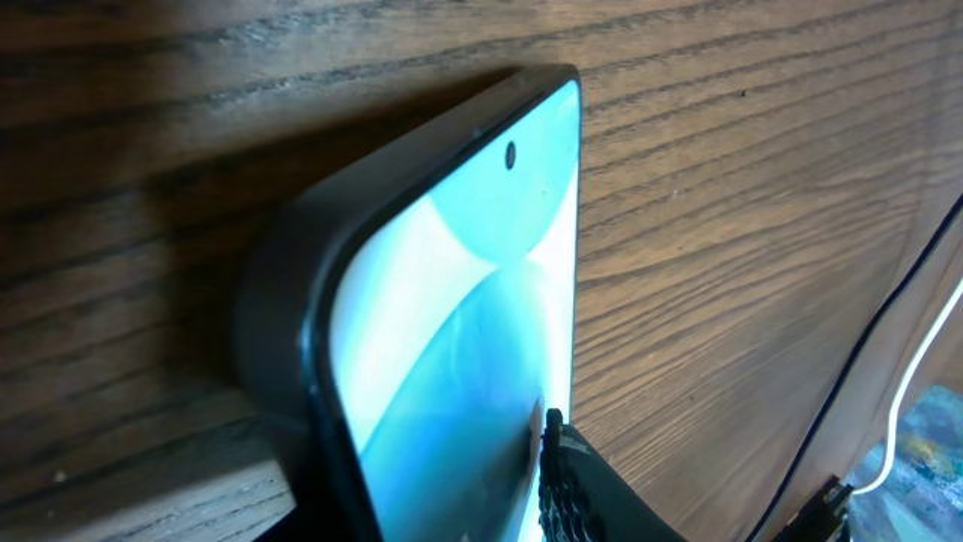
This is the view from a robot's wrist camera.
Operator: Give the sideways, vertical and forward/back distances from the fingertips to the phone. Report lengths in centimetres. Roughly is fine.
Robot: 1 centimeter left; 4 centimeters up; 2 centimeters back
